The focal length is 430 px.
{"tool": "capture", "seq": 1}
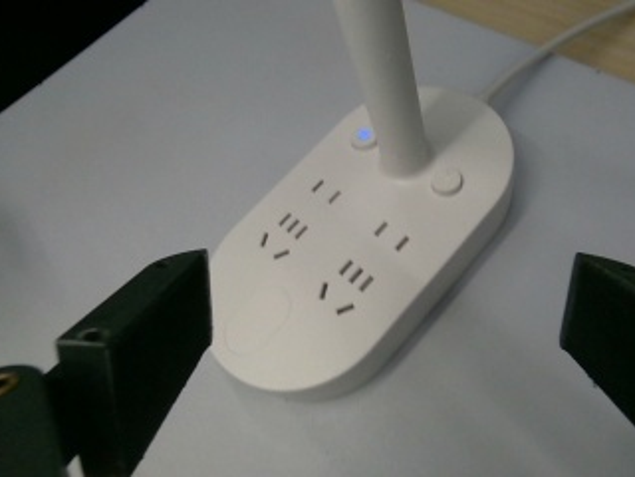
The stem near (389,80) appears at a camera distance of 157 mm.
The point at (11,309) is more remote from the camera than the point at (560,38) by 50 mm.
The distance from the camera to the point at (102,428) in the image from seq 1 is 64 mm.
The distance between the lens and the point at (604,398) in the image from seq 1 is 163 mm.
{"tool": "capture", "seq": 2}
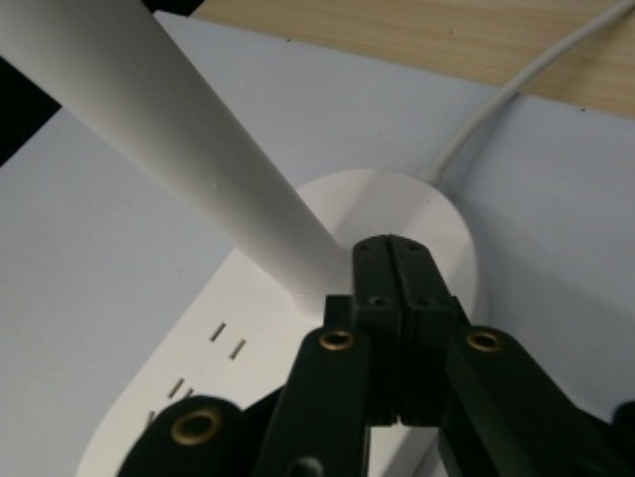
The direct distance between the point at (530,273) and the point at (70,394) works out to 225 mm.
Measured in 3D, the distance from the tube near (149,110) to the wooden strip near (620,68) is 219 mm.
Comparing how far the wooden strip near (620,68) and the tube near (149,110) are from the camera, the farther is the wooden strip.
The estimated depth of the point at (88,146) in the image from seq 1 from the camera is 364 mm.
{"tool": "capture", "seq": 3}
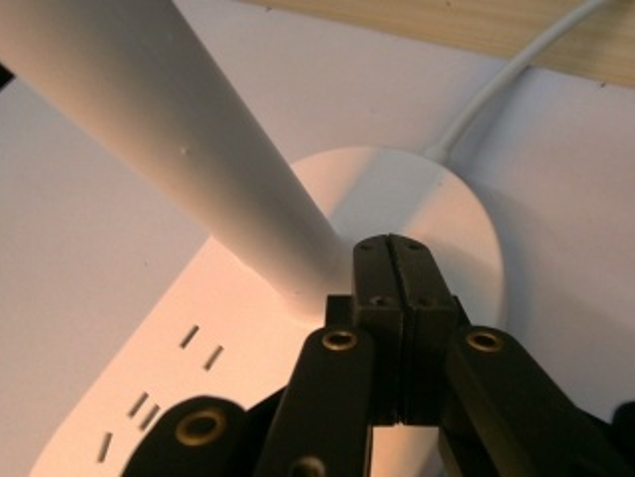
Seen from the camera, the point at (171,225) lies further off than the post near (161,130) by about 147 mm.
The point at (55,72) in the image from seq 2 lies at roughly 71 mm from the camera.
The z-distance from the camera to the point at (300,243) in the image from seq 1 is 209 mm.
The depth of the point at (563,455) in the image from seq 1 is 159 mm.
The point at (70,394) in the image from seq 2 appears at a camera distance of 225 mm.
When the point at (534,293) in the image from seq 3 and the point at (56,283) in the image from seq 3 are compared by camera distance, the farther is the point at (56,283) in the image from seq 3.
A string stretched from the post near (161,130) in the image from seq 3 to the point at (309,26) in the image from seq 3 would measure 212 mm.
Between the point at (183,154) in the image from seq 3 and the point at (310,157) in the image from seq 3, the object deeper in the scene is the point at (310,157) in the image from seq 3.
